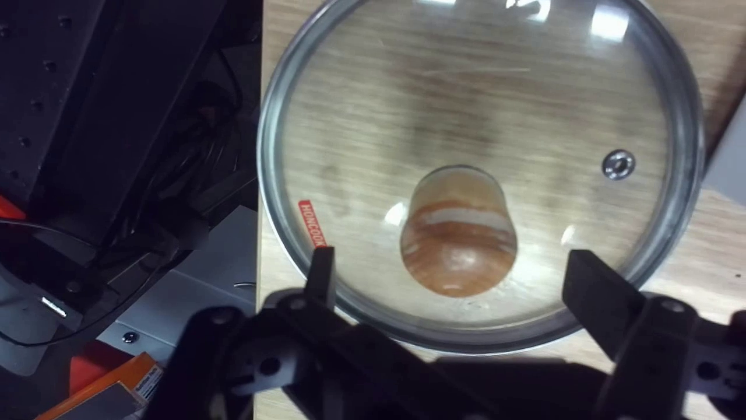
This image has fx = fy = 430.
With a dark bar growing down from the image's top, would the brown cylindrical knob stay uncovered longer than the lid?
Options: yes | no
yes

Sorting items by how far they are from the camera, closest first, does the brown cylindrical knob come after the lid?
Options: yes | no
no

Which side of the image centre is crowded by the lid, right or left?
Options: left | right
right

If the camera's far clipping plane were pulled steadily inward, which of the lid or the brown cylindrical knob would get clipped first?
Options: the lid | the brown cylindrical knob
the lid

